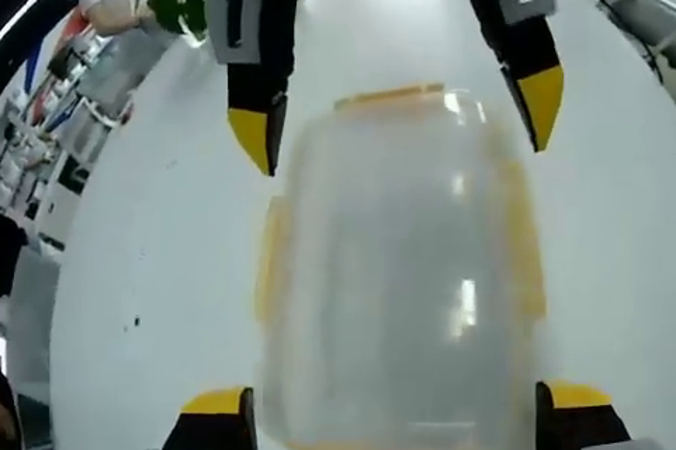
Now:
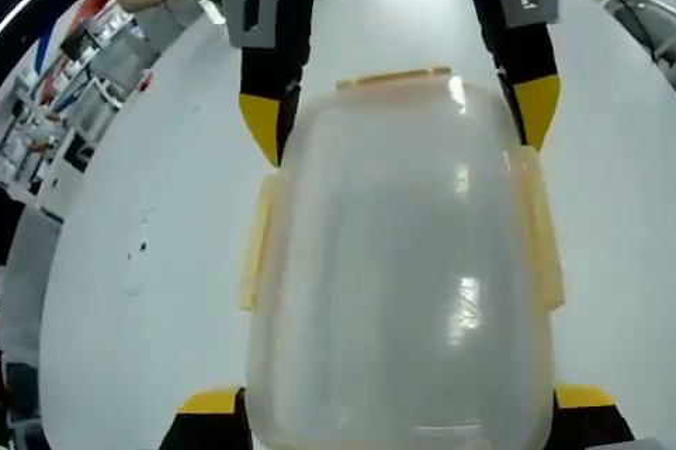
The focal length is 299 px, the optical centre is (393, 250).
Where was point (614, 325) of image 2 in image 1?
hidden
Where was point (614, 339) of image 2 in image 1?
hidden
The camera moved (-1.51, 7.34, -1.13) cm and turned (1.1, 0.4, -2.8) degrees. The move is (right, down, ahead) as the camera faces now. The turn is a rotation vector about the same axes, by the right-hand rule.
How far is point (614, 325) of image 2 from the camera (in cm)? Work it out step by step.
Same point in image 1: hidden, so can't triangulate
Depth ≈ 13.3 cm
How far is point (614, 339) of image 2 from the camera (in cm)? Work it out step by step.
Same point in image 1: hidden, so can't triangulate
Depth ≈ 13.1 cm
